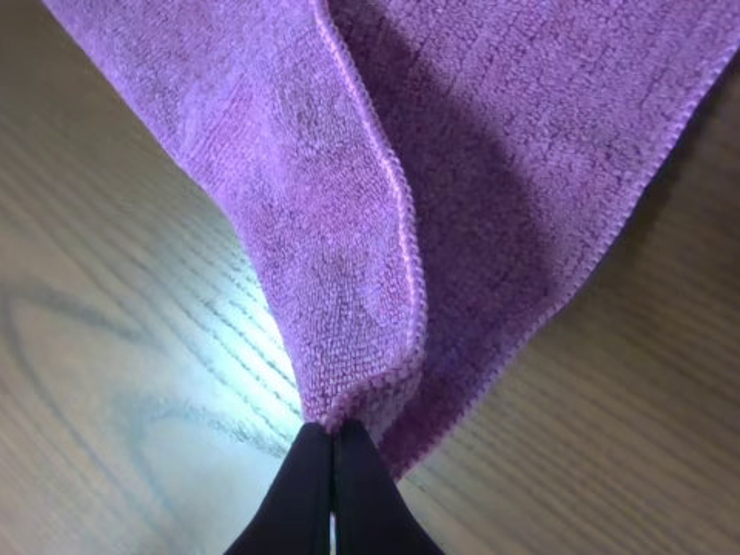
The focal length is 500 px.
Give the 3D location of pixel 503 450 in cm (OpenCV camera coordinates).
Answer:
(4.3, 5.6, 16.6)

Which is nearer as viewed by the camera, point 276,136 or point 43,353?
point 276,136

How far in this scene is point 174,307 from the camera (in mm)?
200

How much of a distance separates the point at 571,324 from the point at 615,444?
3.8 centimetres

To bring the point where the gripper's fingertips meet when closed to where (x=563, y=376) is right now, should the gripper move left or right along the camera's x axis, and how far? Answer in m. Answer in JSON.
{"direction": "right", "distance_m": 0.067}

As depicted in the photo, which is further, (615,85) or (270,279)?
(270,279)

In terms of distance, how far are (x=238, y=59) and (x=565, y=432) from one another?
0.545 feet

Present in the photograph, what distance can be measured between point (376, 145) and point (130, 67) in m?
0.109

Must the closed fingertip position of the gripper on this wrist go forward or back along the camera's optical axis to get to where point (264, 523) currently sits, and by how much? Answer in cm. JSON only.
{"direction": "back", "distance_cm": 3.6}

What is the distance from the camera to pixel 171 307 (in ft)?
0.656

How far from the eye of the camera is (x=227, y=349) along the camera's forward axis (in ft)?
0.637

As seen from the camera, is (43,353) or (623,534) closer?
(623,534)

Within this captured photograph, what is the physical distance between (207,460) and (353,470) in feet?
0.512

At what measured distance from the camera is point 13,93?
0.213 metres

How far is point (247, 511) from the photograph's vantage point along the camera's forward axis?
0.201m

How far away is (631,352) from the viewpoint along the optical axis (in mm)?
151

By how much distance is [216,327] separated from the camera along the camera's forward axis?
194 millimetres

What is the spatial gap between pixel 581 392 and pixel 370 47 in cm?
12.8

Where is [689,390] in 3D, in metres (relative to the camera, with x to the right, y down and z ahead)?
(0.089, 0.032, 0.148)

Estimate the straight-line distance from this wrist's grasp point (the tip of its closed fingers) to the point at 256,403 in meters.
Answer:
0.106

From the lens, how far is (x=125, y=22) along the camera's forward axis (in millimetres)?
187

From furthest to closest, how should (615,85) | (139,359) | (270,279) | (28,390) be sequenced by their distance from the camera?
(28,390) > (139,359) > (270,279) > (615,85)

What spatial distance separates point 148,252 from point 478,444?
14.7 cm

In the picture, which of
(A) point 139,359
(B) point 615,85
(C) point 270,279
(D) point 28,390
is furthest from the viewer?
(D) point 28,390

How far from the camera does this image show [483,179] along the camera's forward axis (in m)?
0.157

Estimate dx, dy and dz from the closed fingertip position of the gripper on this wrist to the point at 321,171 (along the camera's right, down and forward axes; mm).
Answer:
(-8, -70, 71)

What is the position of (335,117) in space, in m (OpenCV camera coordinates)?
(-0.012, -0.052, 0.164)
